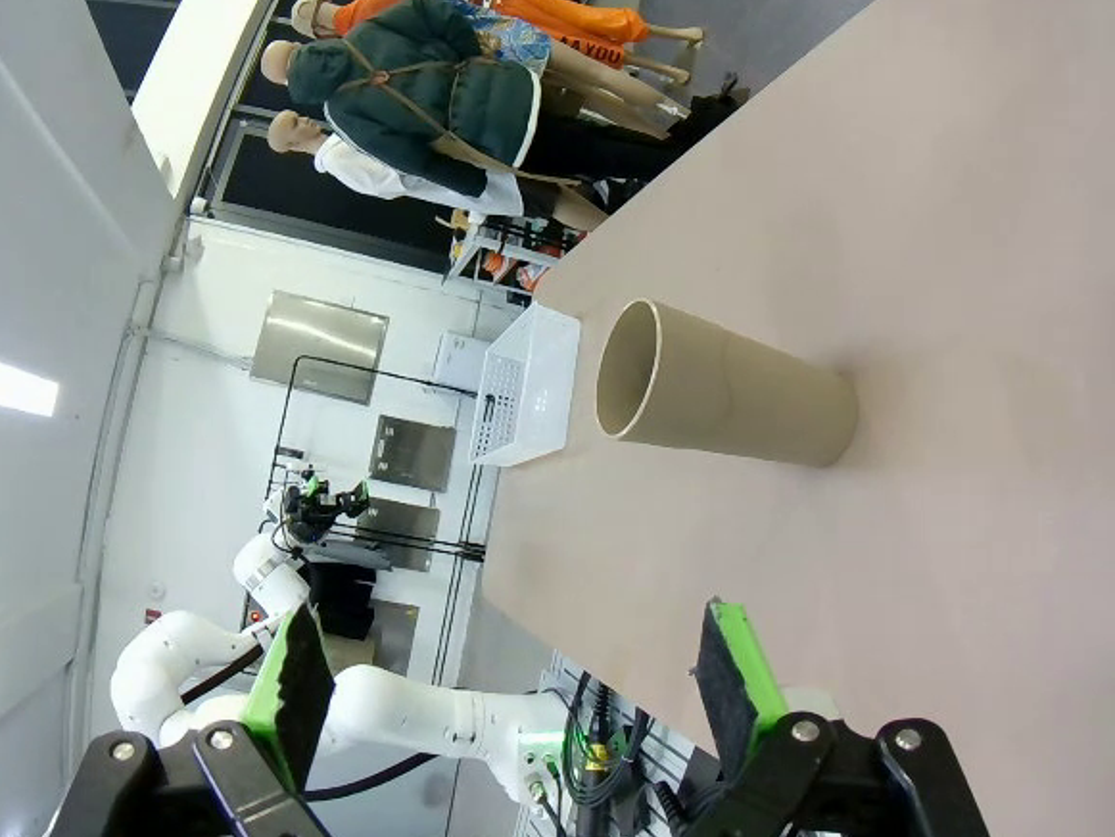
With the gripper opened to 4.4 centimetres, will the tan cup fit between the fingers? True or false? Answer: False
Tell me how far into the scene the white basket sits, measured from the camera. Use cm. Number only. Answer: 95.5
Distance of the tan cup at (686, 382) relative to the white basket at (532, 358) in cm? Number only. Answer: 58.6
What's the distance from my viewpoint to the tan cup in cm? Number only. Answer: 37.6
